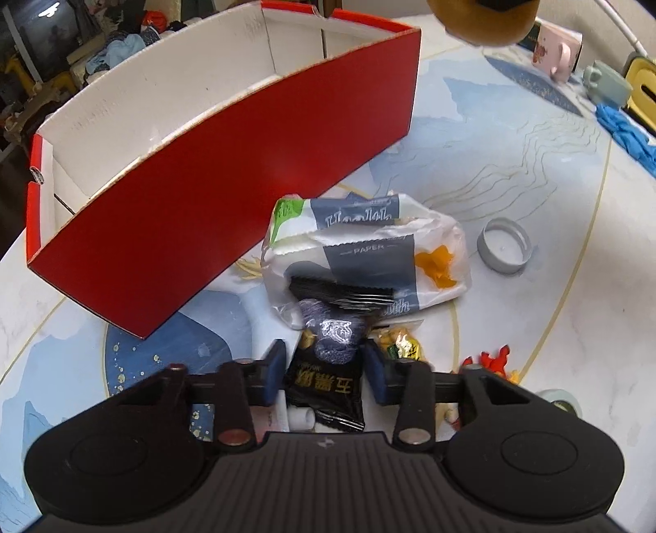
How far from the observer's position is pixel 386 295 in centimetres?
15.6

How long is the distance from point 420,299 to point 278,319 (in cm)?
8.7

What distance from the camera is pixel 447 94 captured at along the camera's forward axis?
0.295 metres

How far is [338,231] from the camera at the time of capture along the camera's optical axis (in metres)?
0.150

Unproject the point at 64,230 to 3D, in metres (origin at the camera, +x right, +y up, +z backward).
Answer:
(-0.109, 0.018, -0.093)

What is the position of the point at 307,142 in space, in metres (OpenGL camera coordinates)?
(-0.010, 0.079, -0.173)

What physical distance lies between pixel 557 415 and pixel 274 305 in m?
0.151

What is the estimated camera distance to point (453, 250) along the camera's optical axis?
15.6 cm

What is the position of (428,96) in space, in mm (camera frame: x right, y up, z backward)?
(117, 199, -292)

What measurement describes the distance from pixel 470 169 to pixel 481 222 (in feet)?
0.191

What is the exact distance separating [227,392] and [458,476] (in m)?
0.064

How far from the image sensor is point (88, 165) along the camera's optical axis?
9.28 inches

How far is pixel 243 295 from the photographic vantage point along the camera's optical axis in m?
0.195

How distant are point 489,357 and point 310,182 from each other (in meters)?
0.164

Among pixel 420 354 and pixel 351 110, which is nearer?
pixel 420 354

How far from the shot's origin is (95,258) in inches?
4.53

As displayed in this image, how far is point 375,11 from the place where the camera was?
2.451ft

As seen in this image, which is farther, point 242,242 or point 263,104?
point 242,242

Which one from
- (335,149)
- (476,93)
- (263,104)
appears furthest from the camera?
(476,93)

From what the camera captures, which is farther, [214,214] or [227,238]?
[227,238]

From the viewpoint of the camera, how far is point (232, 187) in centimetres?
15.6

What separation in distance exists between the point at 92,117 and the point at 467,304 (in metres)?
0.365

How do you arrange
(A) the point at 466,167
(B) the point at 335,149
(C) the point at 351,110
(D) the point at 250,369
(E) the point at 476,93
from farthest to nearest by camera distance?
(E) the point at 476,93 > (A) the point at 466,167 > (B) the point at 335,149 > (C) the point at 351,110 > (D) the point at 250,369
